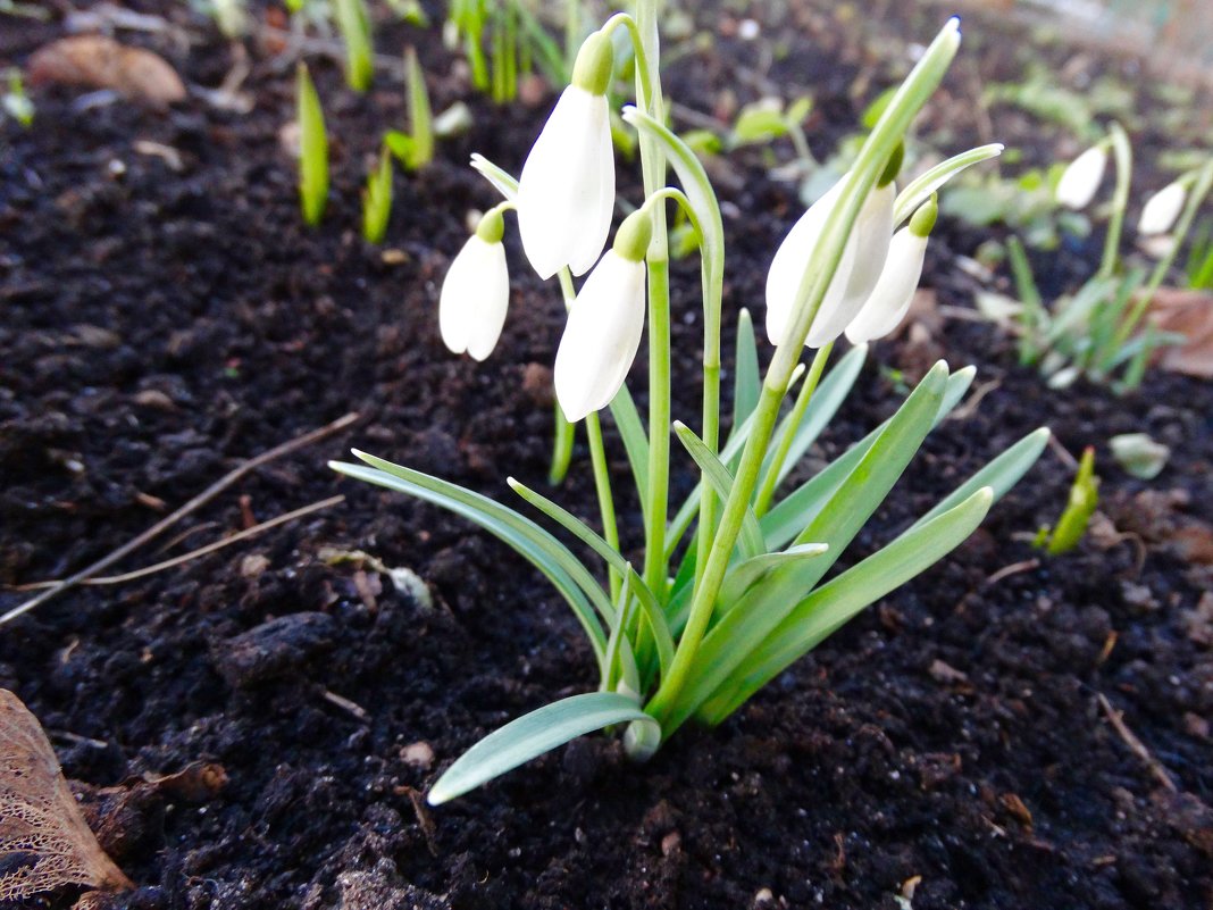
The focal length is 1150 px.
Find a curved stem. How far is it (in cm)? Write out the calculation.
Pixel: (791, 349)
Edges: (650, 712), (951, 23)
Apparent size = sqrt((951 - 650)^2 + (712 - 23)^2) = 752 px
Real size ≈ 12.0 cm
Distance from the camera = focal length * real size / apparent size = 1150 * 12.0 / 752 = 18.4 cm
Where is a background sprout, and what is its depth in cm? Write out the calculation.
Pixel: (312, 149)
Edges: (303, 64), (316, 225)
Apparent size = sqrt((316 - 303)^2 + (225 - 64)^2) = 162 px
Real size ≈ 5.5 cm
Distance from the camera = focal length * real size / apparent size = 1150 * 5.5 / 162 = 39.0 cm
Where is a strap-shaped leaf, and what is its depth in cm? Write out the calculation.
Pixel: (819, 529)
Edges: (666, 729), (946, 366)
Apparent size = sqrt((946 - 666)^2 + (729 - 366)^2) = 458 px
Real size ≈ 8.9 cm
Distance from the camera = focal length * real size / apparent size = 1150 * 8.9 / 458 = 22.3 cm
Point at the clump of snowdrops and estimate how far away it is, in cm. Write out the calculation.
Pixel: (738, 503)
Edges: (654, 6), (666, 741)
Apparent size = sqrt((666 - 654)^2 + (741 - 6)^2) = 735 px
Real size ≈ 13.8 cm
Distance from the camera = focal length * real size / apparent size = 1150 * 13.8 / 735 = 21.6 cm
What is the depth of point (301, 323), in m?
0.371
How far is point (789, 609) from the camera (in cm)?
22.5
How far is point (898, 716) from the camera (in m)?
0.279
